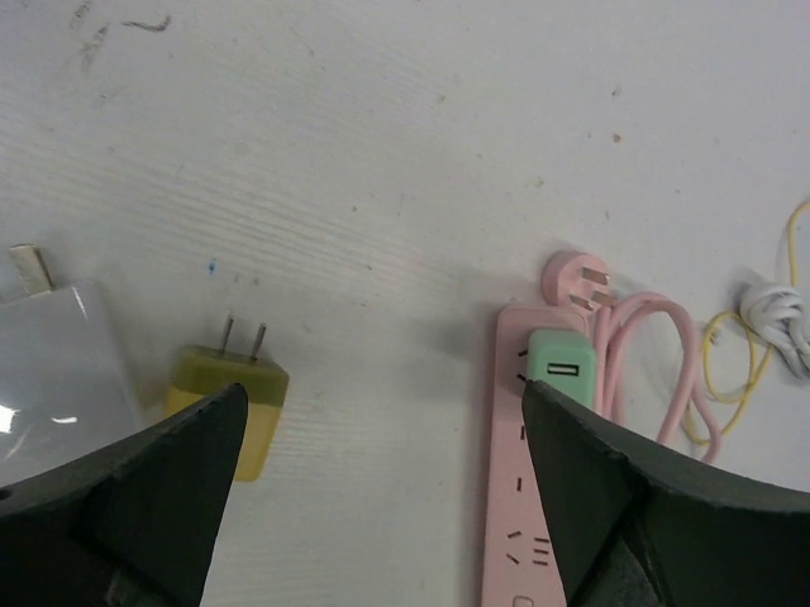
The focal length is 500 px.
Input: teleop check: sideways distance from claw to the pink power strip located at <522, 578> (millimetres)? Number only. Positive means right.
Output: 67
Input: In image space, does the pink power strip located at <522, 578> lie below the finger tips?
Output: Yes.
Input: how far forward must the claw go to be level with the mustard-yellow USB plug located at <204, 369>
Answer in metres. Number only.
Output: 0.021
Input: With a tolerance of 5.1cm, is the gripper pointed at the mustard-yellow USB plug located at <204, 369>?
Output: No.
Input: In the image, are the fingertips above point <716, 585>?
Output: Yes.
